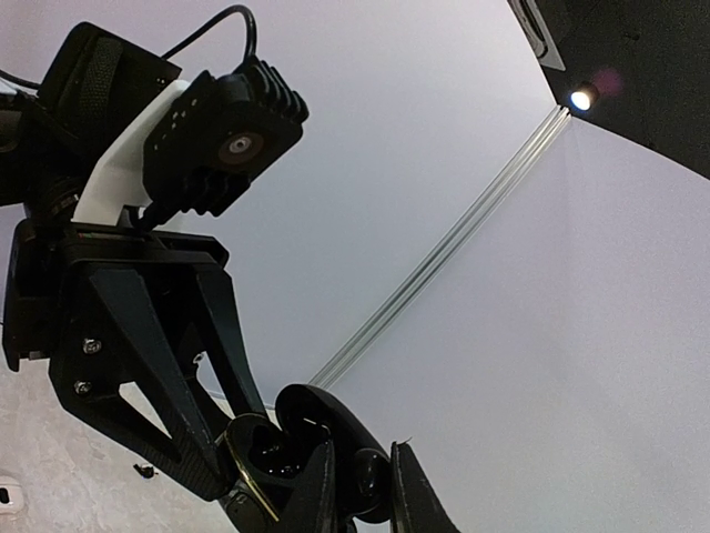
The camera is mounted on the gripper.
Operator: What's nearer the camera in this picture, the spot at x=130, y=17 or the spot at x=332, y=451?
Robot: Of the spot at x=130, y=17 and the spot at x=332, y=451, the lower depth value goes to the spot at x=332, y=451.
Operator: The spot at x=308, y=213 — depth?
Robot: The estimated depth of the spot at x=308, y=213 from the camera is 621 mm.
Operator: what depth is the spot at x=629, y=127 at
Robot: From the lens, the spot at x=629, y=127 is about 1772 mm away.
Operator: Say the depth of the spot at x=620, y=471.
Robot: From the viewpoint of this photo, the spot at x=620, y=471 is 413 mm away.
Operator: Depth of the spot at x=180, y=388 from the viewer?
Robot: The spot at x=180, y=388 sits 98 mm from the camera.
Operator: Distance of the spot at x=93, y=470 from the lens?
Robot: The spot at x=93, y=470 has a depth from the camera of 367 mm.
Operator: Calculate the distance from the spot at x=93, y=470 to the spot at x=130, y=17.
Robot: The straight-line distance between the spot at x=93, y=470 and the spot at x=130, y=17 is 583 mm.
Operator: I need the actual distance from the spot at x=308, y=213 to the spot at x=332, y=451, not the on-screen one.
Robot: The spot at x=332, y=451 lies at a distance from the spot at x=308, y=213 of about 554 mm.
